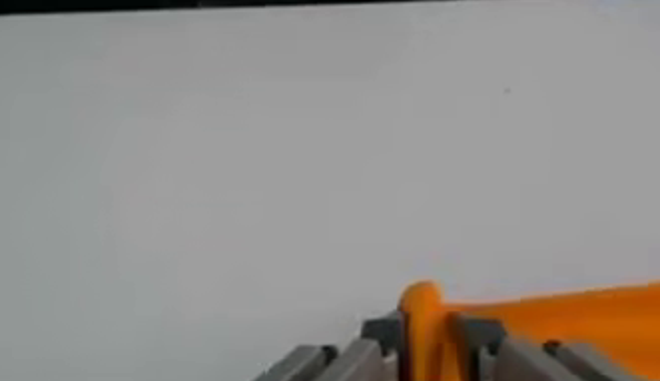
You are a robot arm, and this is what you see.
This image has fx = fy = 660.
estimated depth of the point at x=641, y=20 - 403 mm
range offset the point at x=80, y=60 behind the point at x=176, y=128 - 56 mm
depth at the point at x=176, y=74 - 375 mm
the point at x=24, y=370 z distance from camera - 230 mm
depth of the point at x=513, y=102 - 339 mm
the point at x=363, y=224 observed depth - 275 mm
